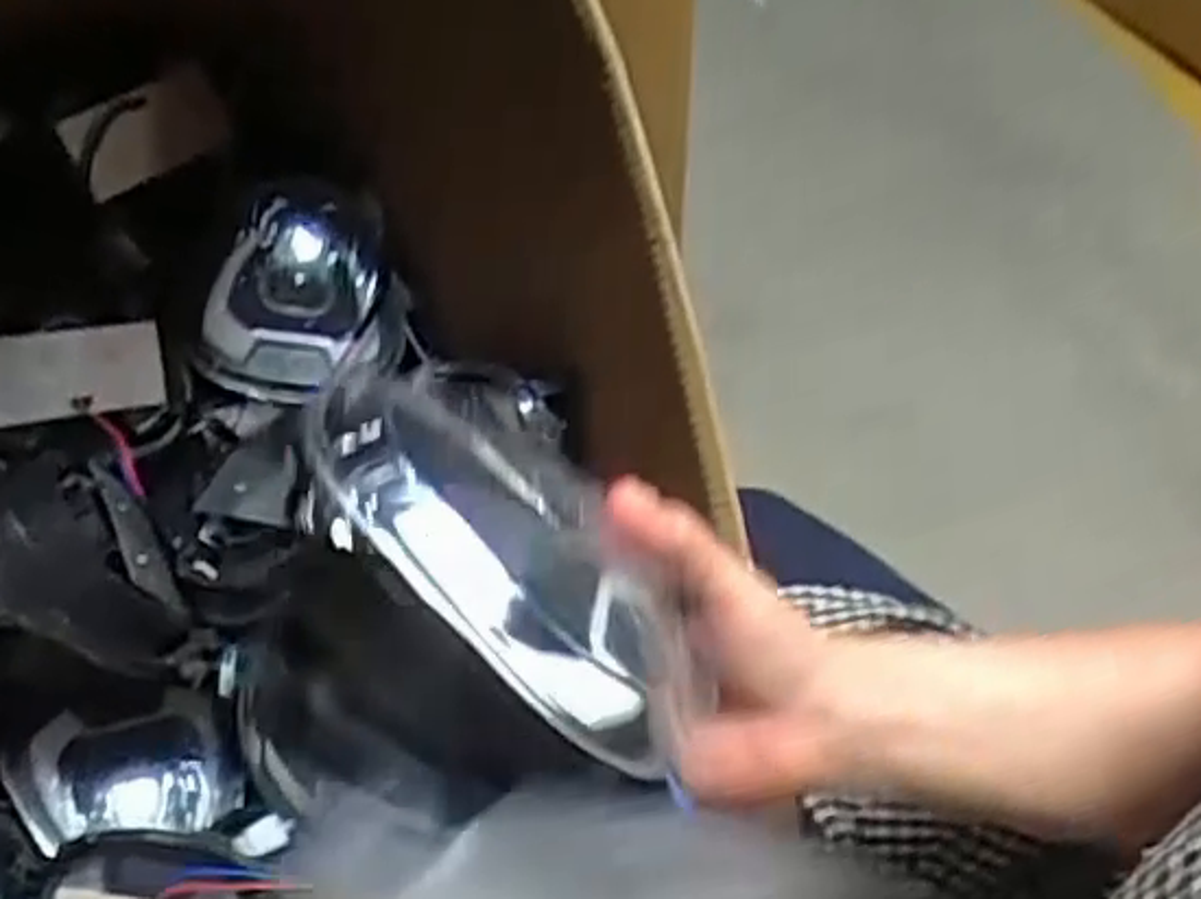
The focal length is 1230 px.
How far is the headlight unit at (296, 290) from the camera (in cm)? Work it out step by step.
Opposite edges: (296, 178), (296, 404)
True span ≈ 15.1 cm
Span in the image = 404 − 178 = 226 px
Depth = focal length × true span ÷ span in the image = 1230 × 15.1 ÷ 226 = 82.2 cm
